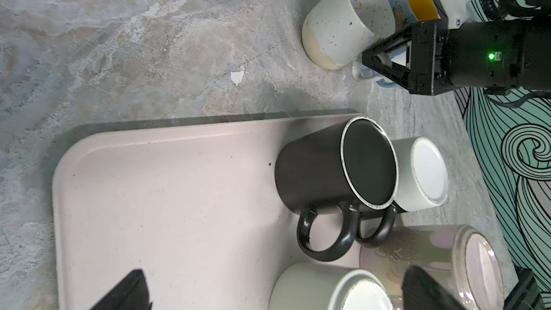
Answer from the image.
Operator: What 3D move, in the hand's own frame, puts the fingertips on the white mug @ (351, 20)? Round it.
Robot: right: 9 centimeters, up: 3 centimeters, forward: 28 centimeters
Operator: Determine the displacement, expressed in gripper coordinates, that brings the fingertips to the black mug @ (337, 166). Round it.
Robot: right: 5 centimeters, down: 6 centimeters, forward: 14 centimeters
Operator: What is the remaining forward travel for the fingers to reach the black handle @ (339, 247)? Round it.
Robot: 11 centimeters
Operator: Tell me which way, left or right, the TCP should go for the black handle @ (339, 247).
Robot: right
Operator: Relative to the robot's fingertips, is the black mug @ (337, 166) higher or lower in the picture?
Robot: higher
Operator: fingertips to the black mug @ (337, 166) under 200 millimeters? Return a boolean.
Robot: true
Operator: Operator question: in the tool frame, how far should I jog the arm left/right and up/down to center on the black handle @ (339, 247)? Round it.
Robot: right: 6 centimeters, down: 12 centimeters
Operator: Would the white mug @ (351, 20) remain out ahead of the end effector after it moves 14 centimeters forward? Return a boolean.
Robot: true
